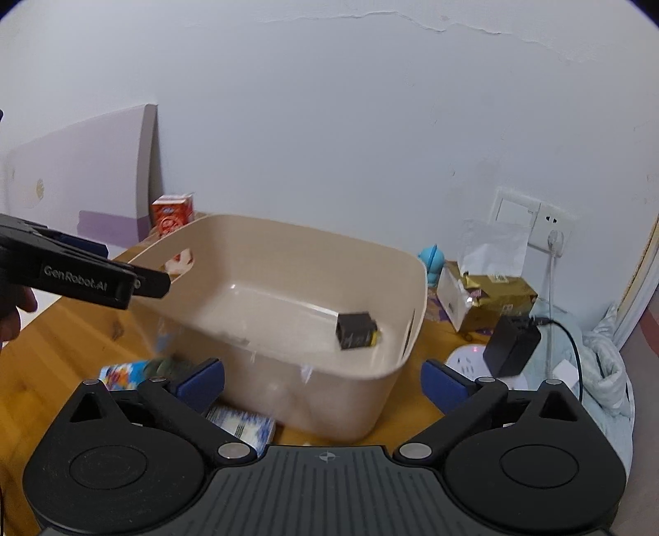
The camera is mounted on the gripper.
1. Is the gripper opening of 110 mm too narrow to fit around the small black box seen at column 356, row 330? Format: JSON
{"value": false}
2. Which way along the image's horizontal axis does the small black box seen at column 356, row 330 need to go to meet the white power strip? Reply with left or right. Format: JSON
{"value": "right"}
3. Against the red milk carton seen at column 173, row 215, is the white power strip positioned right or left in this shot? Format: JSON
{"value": "right"}
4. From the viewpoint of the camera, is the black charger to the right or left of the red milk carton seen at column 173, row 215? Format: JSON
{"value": "right"}
